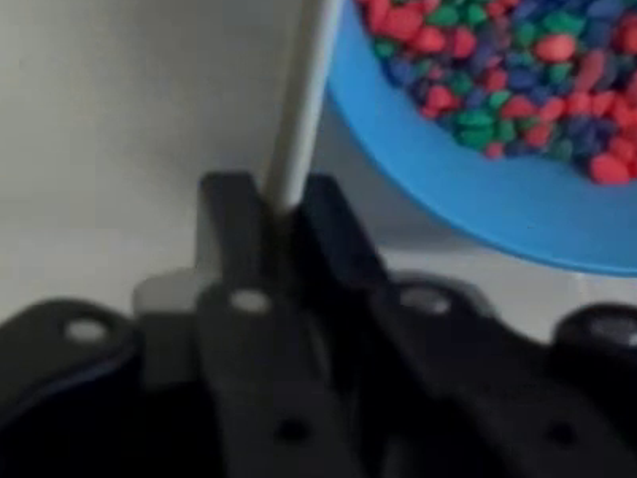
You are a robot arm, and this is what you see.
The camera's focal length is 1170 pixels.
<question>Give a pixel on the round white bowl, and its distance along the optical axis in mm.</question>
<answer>I don't see the round white bowl anywhere in the frame.</answer>
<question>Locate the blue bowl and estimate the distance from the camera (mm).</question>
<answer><618, 229>, 296 mm</answer>
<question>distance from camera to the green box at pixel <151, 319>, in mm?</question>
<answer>I can't tell, because I don't see any green box.</answer>
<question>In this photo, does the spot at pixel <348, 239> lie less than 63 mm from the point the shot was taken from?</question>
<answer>no</answer>
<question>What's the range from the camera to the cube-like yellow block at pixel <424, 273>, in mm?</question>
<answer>This photo doesn't show any cube-like yellow block.</answer>
